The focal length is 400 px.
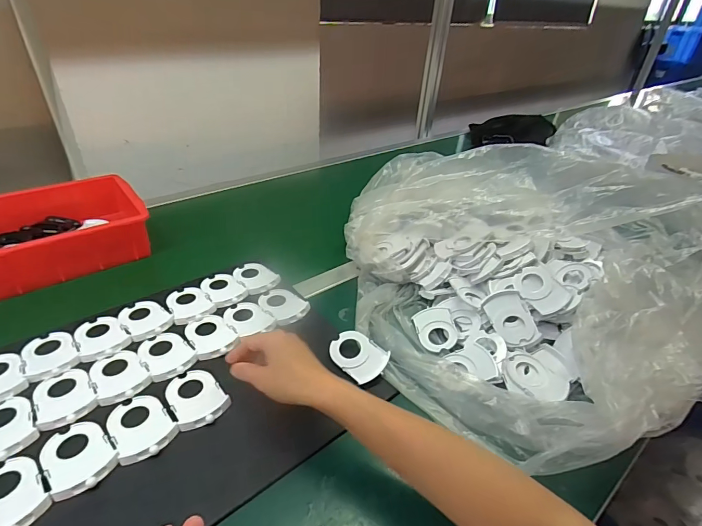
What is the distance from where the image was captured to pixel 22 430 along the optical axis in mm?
428

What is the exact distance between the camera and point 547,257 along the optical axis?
64.1 cm

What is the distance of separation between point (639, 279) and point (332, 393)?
41.8 cm

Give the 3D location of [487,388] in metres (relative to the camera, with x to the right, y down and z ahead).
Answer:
(0.162, 0.148, 0.471)

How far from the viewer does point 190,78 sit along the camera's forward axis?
1.162m

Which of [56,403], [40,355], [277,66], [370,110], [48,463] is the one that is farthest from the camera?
[370,110]

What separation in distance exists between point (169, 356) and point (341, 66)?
1.967 meters

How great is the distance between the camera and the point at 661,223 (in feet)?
2.089

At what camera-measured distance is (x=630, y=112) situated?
1145mm

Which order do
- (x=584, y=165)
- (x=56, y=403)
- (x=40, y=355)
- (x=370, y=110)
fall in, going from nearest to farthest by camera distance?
1. (x=56, y=403)
2. (x=40, y=355)
3. (x=584, y=165)
4. (x=370, y=110)

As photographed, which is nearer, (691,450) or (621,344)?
(621,344)

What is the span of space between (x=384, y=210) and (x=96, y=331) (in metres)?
0.457

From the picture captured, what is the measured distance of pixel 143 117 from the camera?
1130 mm

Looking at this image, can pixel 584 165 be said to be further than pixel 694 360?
Yes

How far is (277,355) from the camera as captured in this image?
0.427 meters

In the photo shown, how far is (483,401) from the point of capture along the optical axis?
0.458 m

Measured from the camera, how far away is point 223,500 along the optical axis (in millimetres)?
391

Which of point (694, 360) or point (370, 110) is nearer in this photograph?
point (694, 360)

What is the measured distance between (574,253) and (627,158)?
0.600 m

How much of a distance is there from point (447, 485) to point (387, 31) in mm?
2063

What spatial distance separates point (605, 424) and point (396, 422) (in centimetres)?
21.7

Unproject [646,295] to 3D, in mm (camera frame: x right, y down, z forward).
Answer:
(374, 41, 502)

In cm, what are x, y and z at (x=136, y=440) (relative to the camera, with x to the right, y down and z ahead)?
(-22.7, 18.8, 42.4)
